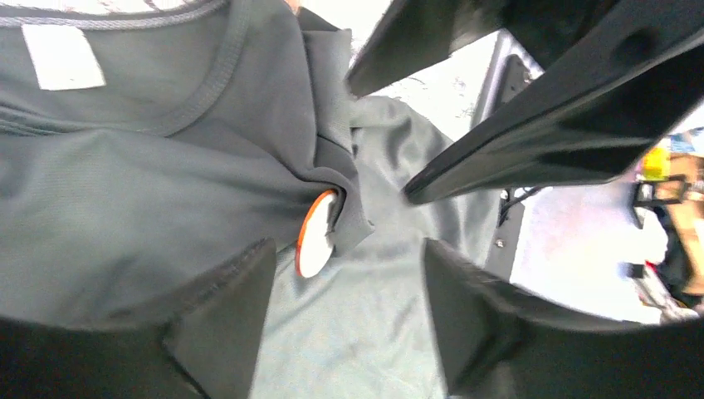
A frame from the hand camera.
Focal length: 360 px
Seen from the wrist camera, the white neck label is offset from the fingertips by 14 cm left.
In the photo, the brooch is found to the left of the gripper.
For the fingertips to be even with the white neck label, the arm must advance 9 cm.
